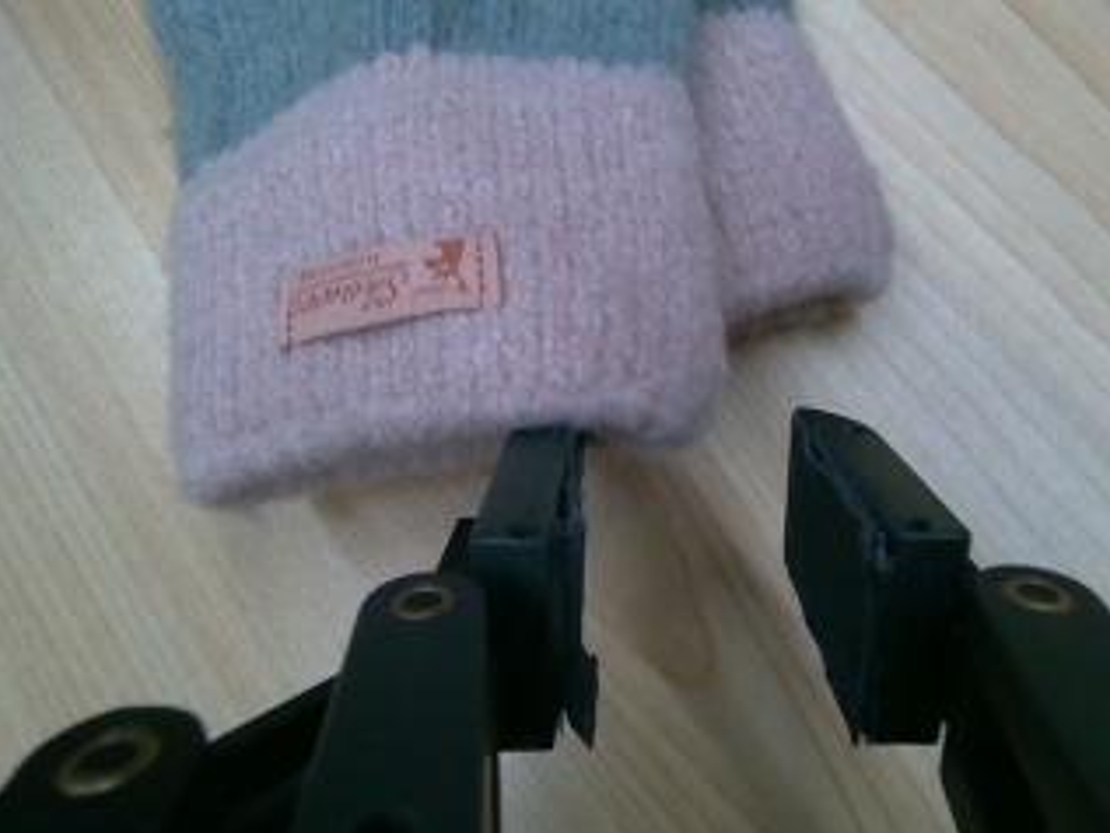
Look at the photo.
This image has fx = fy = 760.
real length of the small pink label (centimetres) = 3.2
